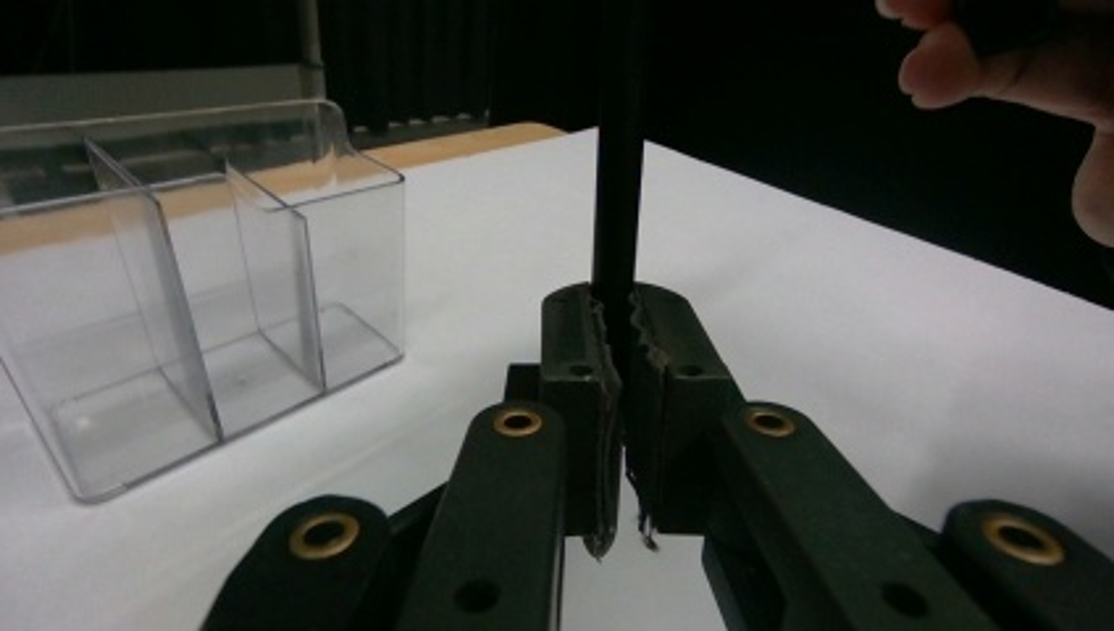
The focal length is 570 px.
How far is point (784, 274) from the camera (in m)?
0.385
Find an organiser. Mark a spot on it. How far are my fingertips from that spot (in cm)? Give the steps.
Where the fingertips would meet: pixel (605, 353), depth ~ 11.4 cm
Organiser: pixel (203, 224), depth ~ 16.8 cm
Ahead = object depth - fingertip depth = 16.8 - 11.4 = 5.4 cm
Right of the fingertips ~ -11.4 cm
Down from the fingertips ~ -3.4 cm
Total distance = sqrt(ahead**2 + right**2 + down**2) = sqrt(5.4**2 + (-11.4)**2 + (-3.4)**2) = 13.1 cm
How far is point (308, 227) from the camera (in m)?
0.194
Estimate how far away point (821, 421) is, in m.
0.264
